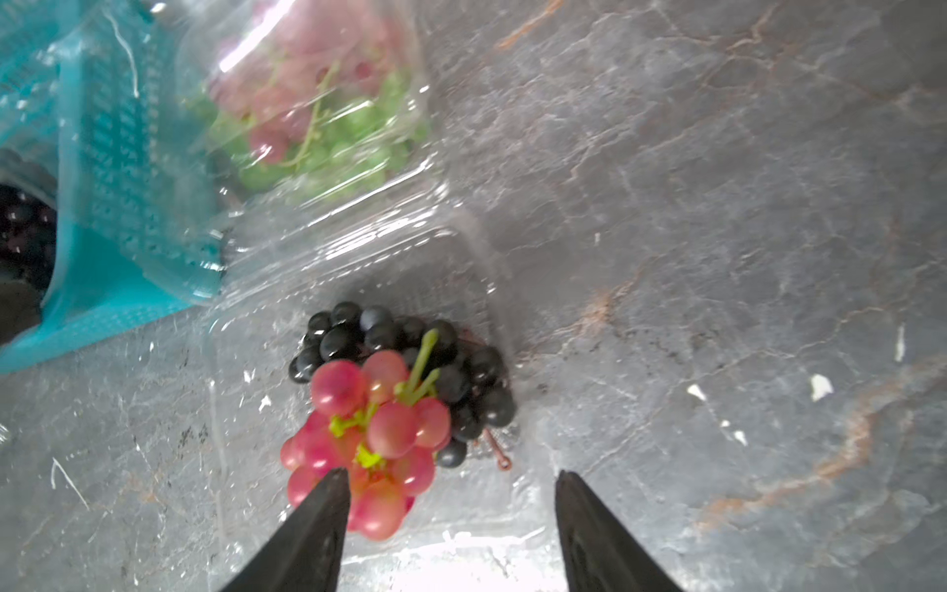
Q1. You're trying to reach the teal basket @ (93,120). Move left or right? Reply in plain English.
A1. Left.

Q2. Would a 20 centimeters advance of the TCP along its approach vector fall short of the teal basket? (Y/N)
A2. N.

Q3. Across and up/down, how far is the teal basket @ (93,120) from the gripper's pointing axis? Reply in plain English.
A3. You'd move 19.2 centimeters to the left and 8.8 centimeters up.

